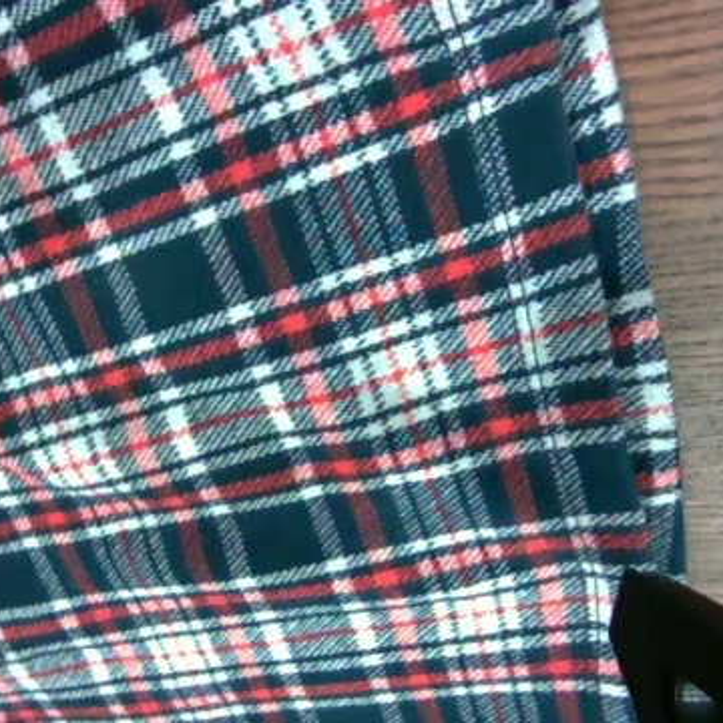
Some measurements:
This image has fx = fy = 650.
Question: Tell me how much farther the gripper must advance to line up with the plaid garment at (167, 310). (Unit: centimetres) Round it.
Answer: 7 cm

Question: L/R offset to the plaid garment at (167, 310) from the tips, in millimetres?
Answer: left by 36 mm

